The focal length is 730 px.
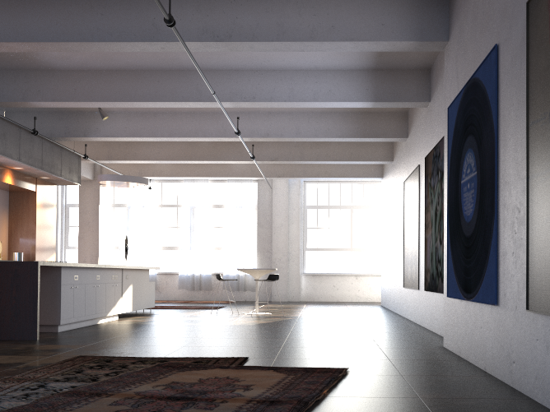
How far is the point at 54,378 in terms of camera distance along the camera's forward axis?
5.51 m

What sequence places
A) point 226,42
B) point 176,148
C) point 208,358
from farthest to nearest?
point 176,148
point 226,42
point 208,358

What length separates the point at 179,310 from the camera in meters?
16.4

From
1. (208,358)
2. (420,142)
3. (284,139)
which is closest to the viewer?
(208,358)

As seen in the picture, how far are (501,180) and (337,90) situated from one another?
19.2ft

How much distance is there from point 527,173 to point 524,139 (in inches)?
11.2

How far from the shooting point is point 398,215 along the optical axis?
15.5 meters

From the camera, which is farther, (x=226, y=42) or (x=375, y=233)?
(x=375, y=233)

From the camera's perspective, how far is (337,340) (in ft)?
29.7

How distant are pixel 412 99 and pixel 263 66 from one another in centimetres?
232

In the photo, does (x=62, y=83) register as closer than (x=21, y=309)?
No

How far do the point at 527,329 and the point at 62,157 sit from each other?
38.4 ft

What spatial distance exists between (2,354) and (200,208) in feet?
51.2

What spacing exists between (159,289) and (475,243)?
1709cm

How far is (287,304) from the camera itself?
19.9m

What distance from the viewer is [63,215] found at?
23045 mm

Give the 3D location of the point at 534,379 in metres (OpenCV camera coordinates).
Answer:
(1.71, 1.14, 4.68)

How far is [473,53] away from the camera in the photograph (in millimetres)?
6903

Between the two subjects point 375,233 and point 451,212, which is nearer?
point 451,212

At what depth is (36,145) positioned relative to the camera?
13495mm

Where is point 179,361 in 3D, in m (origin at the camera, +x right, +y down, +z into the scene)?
(-0.87, 1.42, 6.60)

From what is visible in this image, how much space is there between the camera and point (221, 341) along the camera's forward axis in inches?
346

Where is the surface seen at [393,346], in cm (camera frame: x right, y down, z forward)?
(137, 161, 824)
